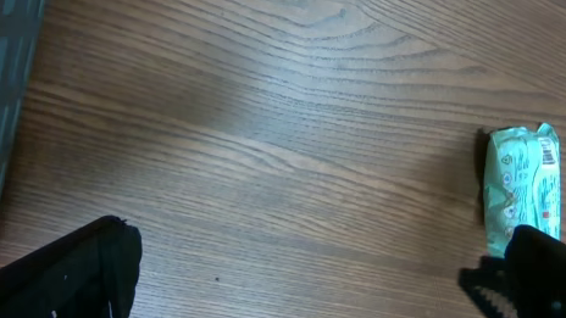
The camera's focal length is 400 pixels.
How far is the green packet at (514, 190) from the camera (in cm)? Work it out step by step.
Actual size ≈ 6.8 cm
Edge pixels: (484, 191), (559, 189)
Size in the image = √((559 − 484)² + (191 − 189)²) = 75 px
Depth = focal length × actual size ÷ size in the image = 400 × 6.8 ÷ 75 = 36.3 cm
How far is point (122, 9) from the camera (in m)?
0.274
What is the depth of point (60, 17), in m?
0.264
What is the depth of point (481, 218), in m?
0.383
